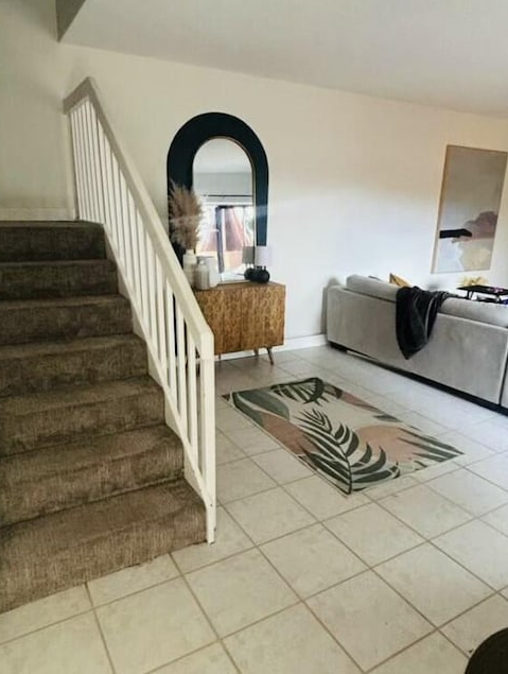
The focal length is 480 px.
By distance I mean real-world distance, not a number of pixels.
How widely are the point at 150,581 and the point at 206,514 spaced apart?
1.13 ft

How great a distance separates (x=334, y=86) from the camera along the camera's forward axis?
448cm

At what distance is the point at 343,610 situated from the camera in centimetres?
171

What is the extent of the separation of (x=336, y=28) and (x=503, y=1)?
904 millimetres

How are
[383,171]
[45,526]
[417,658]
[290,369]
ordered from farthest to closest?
1. [383,171]
2. [290,369]
3. [45,526]
4. [417,658]

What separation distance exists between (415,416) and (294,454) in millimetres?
1142

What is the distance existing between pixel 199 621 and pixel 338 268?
408cm

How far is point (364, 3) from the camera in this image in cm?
255

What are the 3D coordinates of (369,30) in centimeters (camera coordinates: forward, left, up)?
(294, -70, 183)

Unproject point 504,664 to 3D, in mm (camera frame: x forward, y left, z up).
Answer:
(1458, -800, -1048)

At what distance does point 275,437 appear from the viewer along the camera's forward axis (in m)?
3.05

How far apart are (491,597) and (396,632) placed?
1.49 feet

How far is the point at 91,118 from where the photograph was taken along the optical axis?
118 inches

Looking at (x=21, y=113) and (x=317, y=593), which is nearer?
(x=317, y=593)

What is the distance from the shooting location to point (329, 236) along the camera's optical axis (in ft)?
16.4

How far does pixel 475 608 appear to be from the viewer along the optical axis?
173cm

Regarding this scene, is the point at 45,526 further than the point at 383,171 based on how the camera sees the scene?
No

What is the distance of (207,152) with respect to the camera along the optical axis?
163 inches

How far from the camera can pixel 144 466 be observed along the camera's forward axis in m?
2.14

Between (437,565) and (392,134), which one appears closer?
(437,565)

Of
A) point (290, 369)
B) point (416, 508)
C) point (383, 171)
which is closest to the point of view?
point (416, 508)

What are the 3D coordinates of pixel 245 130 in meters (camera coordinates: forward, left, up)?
(4.26, 0.07, 1.80)

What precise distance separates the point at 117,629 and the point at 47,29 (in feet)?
12.4
